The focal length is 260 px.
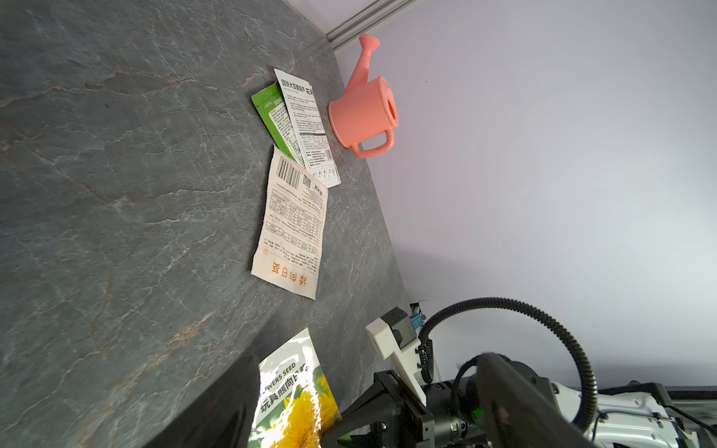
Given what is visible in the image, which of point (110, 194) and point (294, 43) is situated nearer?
point (110, 194)

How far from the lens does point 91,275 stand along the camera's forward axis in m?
0.165

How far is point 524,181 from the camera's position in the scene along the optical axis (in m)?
0.611

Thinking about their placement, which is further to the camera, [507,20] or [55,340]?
[507,20]

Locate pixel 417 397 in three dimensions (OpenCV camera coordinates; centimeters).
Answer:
(5.8, 15.9, 25.5)

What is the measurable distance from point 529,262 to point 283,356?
0.636 metres

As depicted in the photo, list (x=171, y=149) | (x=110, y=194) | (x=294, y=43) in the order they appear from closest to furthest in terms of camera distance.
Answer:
(x=110, y=194)
(x=171, y=149)
(x=294, y=43)

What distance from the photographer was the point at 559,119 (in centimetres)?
56.2

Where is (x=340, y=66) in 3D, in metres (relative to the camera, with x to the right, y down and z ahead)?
(-0.047, -0.383, 0.674)

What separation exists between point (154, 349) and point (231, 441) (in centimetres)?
14.9

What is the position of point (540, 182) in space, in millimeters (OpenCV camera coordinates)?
(428, -92, 599)

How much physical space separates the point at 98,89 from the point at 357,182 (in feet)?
1.410

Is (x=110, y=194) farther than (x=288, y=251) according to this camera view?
No

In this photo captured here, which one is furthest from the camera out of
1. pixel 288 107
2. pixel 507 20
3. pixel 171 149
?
pixel 507 20

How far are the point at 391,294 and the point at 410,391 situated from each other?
0.346 meters

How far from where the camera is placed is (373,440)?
246mm

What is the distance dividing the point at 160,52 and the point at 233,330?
0.247 metres

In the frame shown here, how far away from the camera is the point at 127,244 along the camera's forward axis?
0.185 m

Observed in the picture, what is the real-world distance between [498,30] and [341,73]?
372 millimetres

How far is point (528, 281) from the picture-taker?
0.653 meters

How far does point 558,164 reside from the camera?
1.903ft

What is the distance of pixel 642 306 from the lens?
0.580m

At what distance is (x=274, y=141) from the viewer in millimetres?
356
